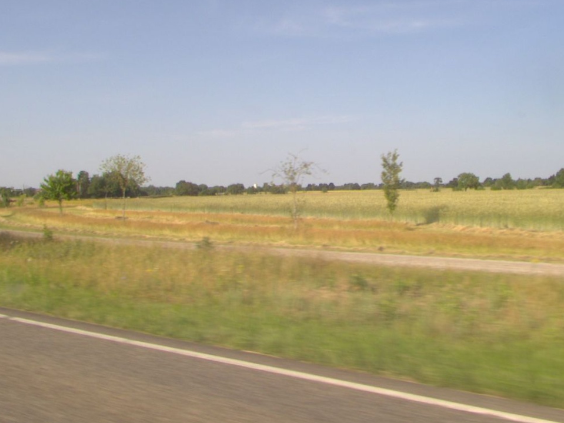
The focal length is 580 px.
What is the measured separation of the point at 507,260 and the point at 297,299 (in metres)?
10.0

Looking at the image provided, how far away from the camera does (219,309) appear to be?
363 inches

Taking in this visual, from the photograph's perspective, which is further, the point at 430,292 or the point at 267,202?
the point at 267,202

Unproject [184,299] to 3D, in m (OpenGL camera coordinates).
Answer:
(-1.66, -1.44, -10.03)

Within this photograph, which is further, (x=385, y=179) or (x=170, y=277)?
(x=385, y=179)

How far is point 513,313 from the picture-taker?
8.19m

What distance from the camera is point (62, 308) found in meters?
8.54

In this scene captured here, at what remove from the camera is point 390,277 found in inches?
492

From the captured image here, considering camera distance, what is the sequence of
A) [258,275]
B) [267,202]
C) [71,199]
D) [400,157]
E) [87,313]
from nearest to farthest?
[87,313], [258,275], [400,157], [71,199], [267,202]

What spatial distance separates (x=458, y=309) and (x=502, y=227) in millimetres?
28283

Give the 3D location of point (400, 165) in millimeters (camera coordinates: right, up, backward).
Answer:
(7519, 2854, -36314)

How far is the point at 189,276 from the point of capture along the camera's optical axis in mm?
12455

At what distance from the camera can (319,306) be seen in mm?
8856

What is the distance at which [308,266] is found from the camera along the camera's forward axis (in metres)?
13.1

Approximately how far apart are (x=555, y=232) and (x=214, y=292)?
88.6ft

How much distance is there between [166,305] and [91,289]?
117 inches

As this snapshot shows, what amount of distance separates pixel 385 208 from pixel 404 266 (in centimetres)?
2974

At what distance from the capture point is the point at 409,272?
12.7m

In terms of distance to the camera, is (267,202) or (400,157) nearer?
(400,157)

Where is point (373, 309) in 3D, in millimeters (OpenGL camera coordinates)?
(1460, -1487, -9137)

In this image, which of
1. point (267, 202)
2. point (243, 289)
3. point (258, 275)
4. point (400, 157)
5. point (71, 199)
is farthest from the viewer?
point (267, 202)

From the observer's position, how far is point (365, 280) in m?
12.3

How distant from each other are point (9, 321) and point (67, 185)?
4539 centimetres
